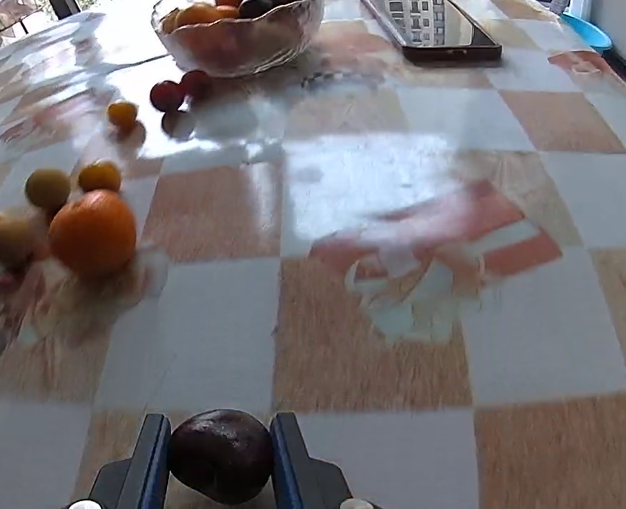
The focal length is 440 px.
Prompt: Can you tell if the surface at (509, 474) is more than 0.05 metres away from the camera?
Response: yes

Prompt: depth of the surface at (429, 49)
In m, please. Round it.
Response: That's 0.27 metres.

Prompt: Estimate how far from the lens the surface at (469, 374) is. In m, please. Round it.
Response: I'd say 0.14 metres.

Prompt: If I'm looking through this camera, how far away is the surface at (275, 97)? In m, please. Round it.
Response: Roughly 0.26 metres.

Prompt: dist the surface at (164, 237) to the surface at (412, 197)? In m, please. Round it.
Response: Best guess: 0.11 metres.

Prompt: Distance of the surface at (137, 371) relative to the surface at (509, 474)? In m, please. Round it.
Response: About 0.13 metres, straight-line.

